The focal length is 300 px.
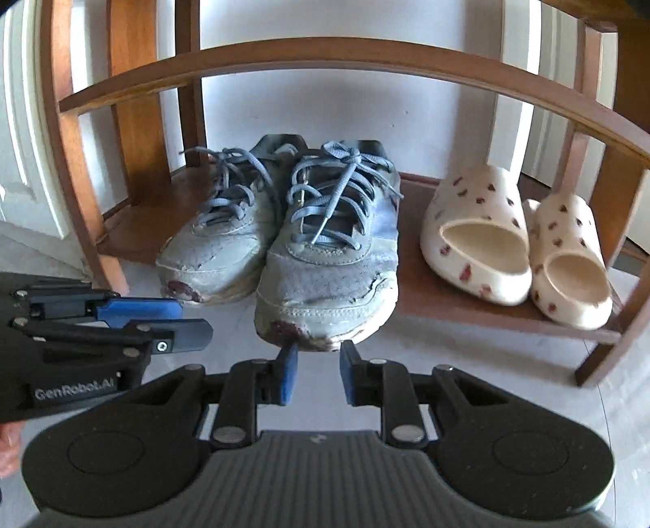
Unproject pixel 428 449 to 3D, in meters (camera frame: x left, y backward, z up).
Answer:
(-0.022, -0.055, -0.038)

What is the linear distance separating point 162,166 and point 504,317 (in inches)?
20.24

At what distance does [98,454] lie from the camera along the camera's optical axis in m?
0.04

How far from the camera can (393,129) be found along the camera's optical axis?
0.40m

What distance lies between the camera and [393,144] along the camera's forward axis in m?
0.42

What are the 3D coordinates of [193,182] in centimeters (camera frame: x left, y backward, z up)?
(21.6, -43.4, 14.8)

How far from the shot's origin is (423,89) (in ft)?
1.16

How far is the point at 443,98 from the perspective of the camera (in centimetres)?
34.9

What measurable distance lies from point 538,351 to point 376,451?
0.38 meters

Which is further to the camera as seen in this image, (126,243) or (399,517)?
(126,243)

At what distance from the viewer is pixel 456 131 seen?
0.37 metres

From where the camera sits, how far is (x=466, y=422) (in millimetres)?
61

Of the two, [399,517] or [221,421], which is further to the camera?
[221,421]

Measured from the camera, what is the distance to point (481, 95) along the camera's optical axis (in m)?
0.33

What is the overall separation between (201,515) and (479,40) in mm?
509

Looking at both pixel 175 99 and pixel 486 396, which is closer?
pixel 486 396

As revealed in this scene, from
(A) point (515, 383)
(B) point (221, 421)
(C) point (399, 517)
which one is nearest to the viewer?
(C) point (399, 517)

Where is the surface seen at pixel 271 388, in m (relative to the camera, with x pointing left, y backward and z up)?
(0.019, -0.096, -0.039)

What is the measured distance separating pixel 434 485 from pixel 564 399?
353 mm

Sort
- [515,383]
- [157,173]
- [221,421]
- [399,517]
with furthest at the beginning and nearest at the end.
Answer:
1. [157,173]
2. [515,383]
3. [221,421]
4. [399,517]

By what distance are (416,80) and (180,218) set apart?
37.0 cm

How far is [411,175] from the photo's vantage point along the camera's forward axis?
43.8cm

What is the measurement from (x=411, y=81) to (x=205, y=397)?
0.44 meters
